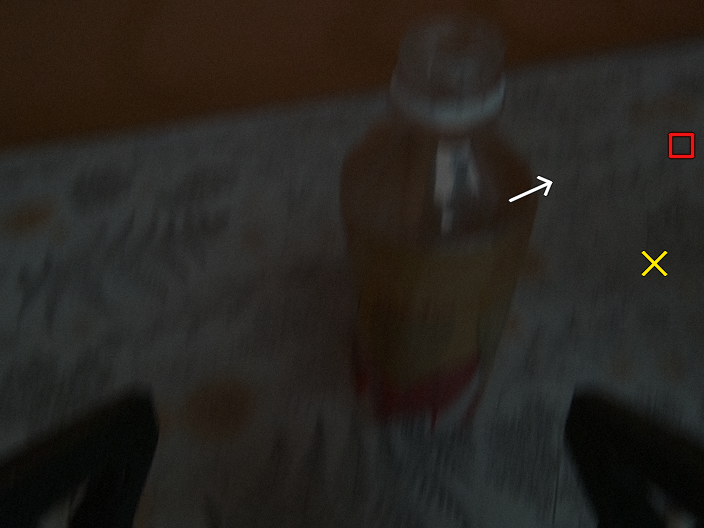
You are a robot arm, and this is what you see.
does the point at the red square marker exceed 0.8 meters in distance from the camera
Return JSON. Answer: {"result": false}
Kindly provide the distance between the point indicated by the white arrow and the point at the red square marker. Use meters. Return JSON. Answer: {"result_m": 0.141}
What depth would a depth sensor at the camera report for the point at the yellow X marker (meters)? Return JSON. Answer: {"result_m": 0.291}
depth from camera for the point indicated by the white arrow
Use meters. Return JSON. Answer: {"result_m": 0.354}
